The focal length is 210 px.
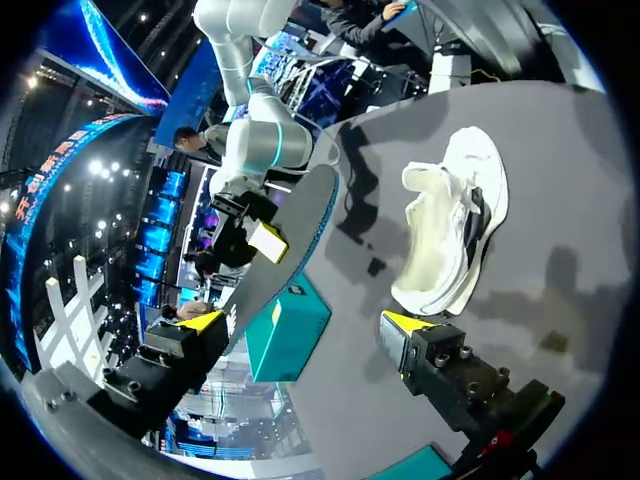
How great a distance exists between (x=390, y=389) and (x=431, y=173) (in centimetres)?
36.0

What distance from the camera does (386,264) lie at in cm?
41.1

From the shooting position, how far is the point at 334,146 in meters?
0.798

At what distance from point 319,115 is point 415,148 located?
86.15 inches

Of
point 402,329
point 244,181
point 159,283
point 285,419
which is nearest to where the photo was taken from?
point 402,329

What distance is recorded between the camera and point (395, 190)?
43.7 centimetres

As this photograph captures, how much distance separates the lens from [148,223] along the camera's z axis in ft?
14.830

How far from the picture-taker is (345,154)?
69.5 cm

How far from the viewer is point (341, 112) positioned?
7.414ft

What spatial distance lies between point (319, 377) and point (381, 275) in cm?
33.1

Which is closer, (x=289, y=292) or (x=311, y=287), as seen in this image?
(x=289, y=292)

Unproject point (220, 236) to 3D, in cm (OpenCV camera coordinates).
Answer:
(-13.0, -0.4, 27.5)

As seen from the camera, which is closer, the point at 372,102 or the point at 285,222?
the point at 285,222

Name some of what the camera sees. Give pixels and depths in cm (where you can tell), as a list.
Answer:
- sneaker (450, 229)
- insole (294, 235): 19.3 cm

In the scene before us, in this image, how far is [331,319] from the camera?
0.524 metres

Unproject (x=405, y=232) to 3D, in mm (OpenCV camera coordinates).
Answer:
(179, -14, 385)

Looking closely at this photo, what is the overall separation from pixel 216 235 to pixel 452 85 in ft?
2.991

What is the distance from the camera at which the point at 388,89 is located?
1.670 m
